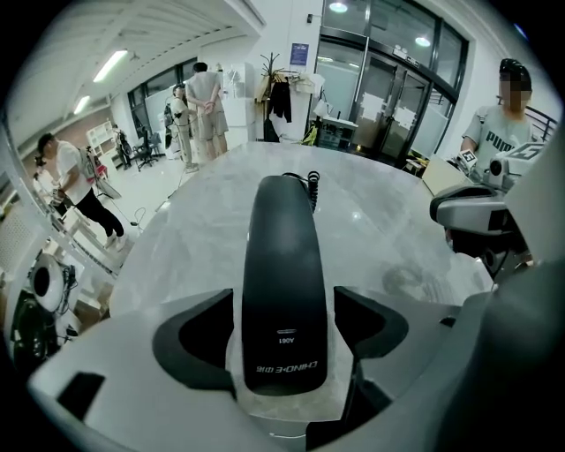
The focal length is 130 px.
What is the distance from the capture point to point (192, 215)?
7.41 inches

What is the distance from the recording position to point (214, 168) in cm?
30.2

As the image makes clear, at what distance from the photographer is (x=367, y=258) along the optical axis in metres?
0.16

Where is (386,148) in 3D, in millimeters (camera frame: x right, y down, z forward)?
(2554, -1925, 2614)

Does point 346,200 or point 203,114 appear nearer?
point 346,200

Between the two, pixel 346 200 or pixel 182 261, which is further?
pixel 346 200

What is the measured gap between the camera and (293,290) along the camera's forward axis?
0.09 m

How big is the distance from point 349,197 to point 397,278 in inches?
6.94

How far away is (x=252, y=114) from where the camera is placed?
6.808 feet

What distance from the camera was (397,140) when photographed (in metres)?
2.37

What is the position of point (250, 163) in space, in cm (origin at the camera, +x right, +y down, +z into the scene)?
(-9.1, -16.1, 32.7)

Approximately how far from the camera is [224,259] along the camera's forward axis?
147 millimetres

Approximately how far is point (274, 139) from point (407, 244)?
9.412 ft

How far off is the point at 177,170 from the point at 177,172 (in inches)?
3.88

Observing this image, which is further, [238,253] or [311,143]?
[311,143]

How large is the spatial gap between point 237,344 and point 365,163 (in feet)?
1.95

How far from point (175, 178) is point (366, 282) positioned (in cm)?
314.6

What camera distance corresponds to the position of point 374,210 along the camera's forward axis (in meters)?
0.24

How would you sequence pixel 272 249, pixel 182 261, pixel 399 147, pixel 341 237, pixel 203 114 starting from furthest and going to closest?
pixel 399 147
pixel 203 114
pixel 341 237
pixel 182 261
pixel 272 249

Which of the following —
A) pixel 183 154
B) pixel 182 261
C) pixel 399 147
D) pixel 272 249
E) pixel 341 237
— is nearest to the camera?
pixel 272 249

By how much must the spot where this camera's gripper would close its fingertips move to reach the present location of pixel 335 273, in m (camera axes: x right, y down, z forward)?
(0.051, 0.004, 0.037)

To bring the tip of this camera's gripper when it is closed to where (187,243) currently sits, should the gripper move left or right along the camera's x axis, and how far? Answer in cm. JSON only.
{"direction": "left", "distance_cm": 13.8}

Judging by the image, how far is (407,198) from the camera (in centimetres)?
30.0

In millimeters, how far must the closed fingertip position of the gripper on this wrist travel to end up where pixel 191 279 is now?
114

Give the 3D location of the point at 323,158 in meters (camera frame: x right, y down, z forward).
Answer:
(0.128, -0.220, 0.406)

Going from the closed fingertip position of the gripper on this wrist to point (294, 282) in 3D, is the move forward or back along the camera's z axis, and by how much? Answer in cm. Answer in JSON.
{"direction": "back", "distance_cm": 1.9}

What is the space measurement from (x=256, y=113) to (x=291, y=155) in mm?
2762
